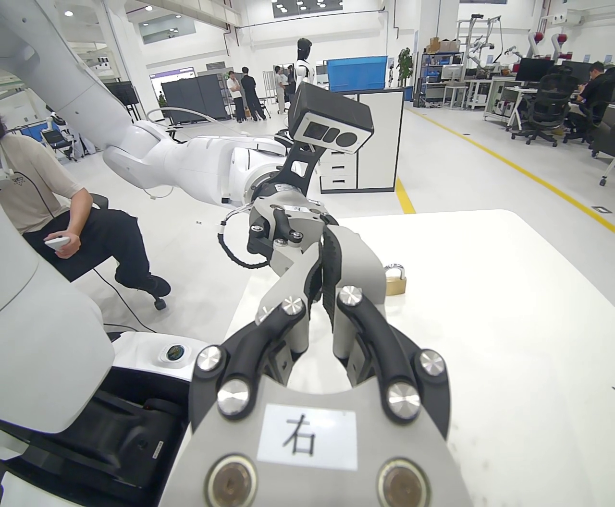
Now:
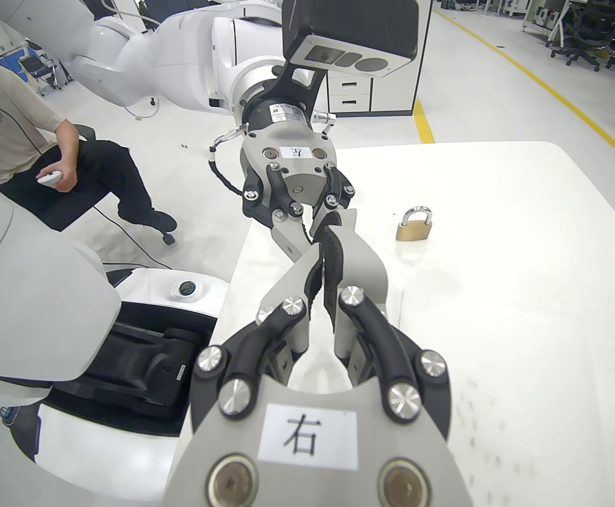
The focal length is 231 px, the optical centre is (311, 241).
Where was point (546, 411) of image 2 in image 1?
[527, 448]
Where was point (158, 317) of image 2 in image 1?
[141, 384]
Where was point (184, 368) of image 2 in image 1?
[162, 445]
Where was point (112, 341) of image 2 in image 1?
[91, 407]
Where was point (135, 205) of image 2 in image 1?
[133, 269]
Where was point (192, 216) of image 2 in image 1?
[187, 282]
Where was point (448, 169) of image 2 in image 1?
[418, 234]
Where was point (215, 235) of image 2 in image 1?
[208, 301]
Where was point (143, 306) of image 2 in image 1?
[127, 371]
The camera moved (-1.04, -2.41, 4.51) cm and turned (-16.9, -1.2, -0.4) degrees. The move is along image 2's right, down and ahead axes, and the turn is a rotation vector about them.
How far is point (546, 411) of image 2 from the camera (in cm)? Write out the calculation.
Match in image 1: (527, 448)
Lens distortion: too large to triangulate
Estimated depth ≈ 19.1 cm
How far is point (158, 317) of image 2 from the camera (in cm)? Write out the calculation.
Match in image 1: (141, 384)
Lens distortion: too large to triangulate
Estimated depth ≈ 78.9 cm
